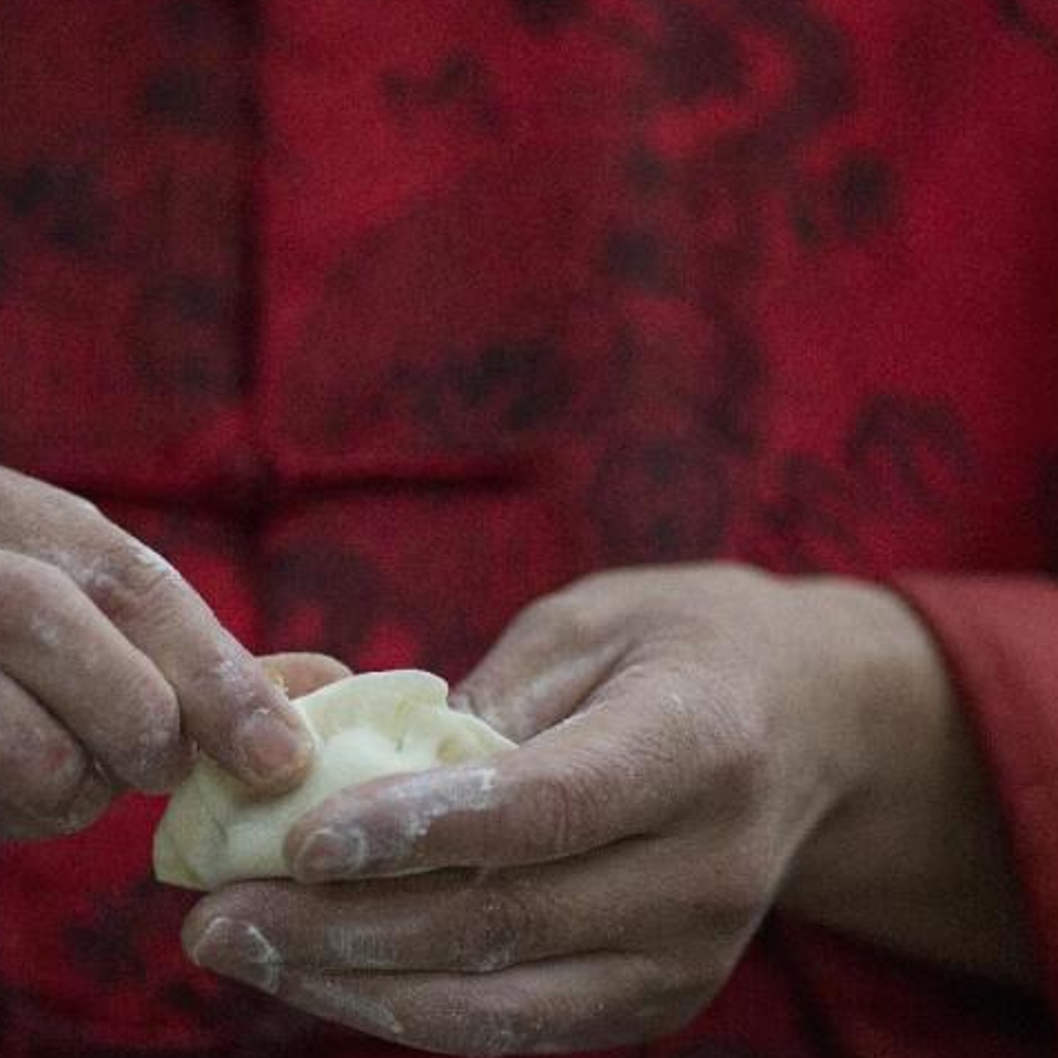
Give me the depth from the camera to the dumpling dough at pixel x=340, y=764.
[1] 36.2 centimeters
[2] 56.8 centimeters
2
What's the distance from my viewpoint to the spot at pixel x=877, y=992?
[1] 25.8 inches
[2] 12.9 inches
1
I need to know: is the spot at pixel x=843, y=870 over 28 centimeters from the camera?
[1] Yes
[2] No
1
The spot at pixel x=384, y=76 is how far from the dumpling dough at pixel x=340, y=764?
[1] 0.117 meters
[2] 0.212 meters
2
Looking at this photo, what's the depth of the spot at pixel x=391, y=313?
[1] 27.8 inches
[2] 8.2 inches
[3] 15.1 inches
1
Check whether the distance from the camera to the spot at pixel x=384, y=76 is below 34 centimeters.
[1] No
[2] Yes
1
